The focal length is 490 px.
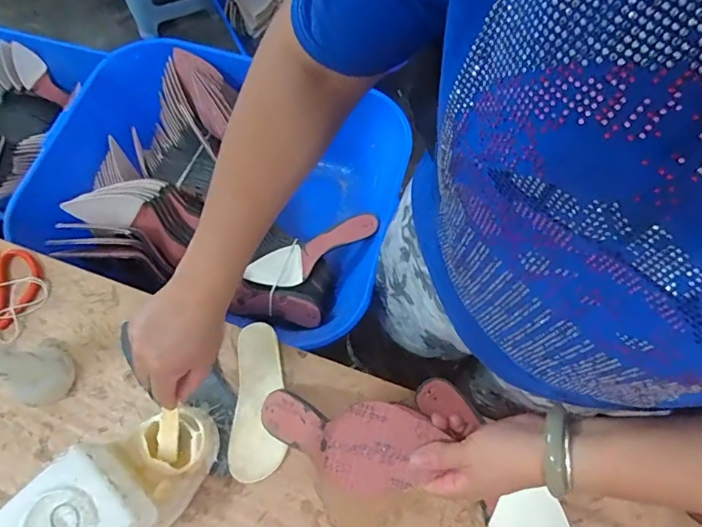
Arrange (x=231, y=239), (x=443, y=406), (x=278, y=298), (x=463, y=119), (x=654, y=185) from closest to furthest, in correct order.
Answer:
(x=654, y=185) → (x=463, y=119) → (x=231, y=239) → (x=443, y=406) → (x=278, y=298)

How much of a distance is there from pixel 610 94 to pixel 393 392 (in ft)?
1.585

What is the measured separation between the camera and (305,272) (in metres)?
0.883

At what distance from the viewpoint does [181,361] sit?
43.8cm

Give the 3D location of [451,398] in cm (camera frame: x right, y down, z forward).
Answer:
(12.3, 16.5, 59.1)

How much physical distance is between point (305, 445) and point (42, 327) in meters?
0.375

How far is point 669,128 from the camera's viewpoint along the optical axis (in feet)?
0.600

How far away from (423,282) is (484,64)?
1.188ft

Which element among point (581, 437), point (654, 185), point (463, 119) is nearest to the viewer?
point (654, 185)

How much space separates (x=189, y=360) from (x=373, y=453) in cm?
19.1

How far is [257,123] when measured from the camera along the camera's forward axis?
0.408 m

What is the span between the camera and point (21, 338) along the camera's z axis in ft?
2.007

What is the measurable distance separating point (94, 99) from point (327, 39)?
2.476ft

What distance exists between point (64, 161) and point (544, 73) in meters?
0.913

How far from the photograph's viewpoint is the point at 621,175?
196mm

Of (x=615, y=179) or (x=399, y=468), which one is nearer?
(x=615, y=179)

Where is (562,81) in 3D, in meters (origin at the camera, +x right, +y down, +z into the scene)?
(0.085, -0.073, 0.196)

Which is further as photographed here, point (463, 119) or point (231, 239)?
point (231, 239)

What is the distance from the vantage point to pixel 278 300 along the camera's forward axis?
2.725 ft

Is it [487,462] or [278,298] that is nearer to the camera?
[487,462]

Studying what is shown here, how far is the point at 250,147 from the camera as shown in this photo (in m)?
0.415

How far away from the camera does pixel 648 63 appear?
17.8 centimetres

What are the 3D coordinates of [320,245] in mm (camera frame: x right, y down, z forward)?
(-53, -31, 869)
